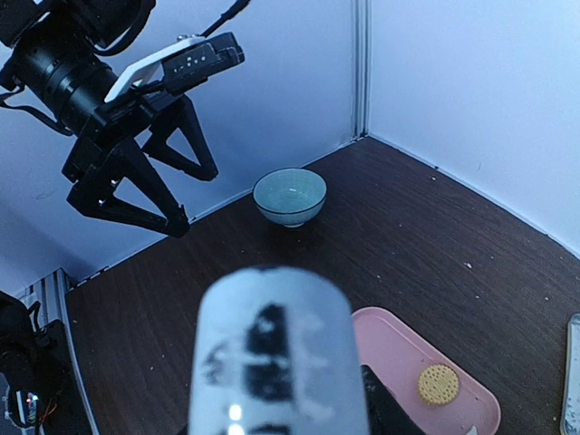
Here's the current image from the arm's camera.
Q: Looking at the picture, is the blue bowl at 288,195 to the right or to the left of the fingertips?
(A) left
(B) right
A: A
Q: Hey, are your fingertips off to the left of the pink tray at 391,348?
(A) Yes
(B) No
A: A
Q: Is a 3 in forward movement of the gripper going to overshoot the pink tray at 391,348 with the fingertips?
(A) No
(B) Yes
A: A
